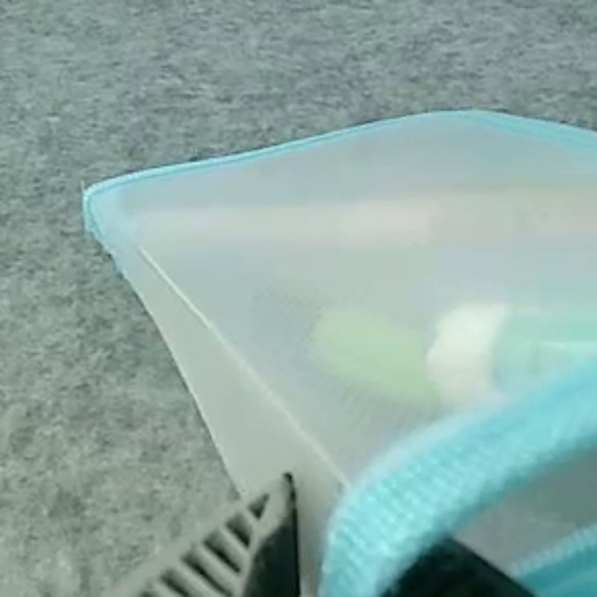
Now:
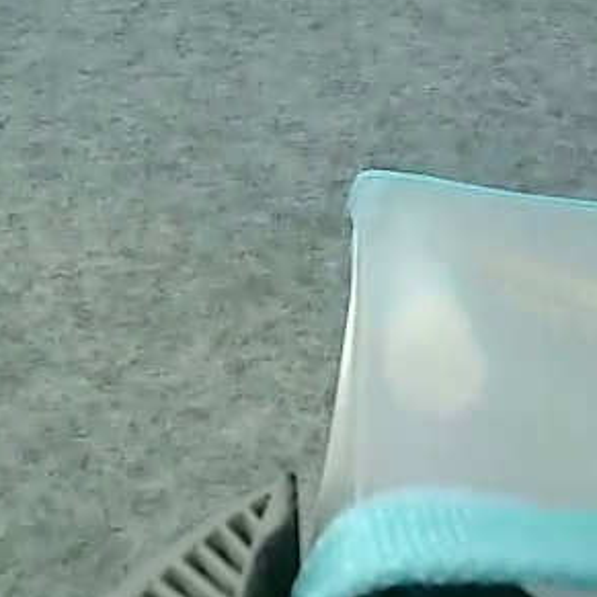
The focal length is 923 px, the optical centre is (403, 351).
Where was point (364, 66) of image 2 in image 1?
[19, 92]
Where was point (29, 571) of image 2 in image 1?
out of view
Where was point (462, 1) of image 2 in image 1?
[115, 7]
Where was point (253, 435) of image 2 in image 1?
out of view
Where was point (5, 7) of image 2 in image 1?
out of view
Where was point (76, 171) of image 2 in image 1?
out of view
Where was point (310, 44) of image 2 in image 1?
out of view
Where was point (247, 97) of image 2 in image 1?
out of view
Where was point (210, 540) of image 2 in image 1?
on the gripper
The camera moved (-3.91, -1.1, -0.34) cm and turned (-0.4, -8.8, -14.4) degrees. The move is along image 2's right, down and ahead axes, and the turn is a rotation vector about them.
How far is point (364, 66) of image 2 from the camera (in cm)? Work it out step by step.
In image 1: (19, 92)
Lens distortion: small
Corrected for the turn = (19, 92) rotated by (0.4, 8.8, 14.4) degrees = (247, 30)
Parallax in x = 247 - 364 = -117 px
Pixels from centre = 247 - 403 = -156 px
Depth = (focal length * move right - pixels from centre * move ahead) / parallax = (923 * (-3.91) - (-156) * (-0.34)) / (-117) = (-3608.93 - 53.04) / (-117) = -3661.97 / (-117) = 31.3 cm
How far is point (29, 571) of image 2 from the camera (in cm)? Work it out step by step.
In image 1: out of view, so can't triangulate
Depth: about 20.0 cm
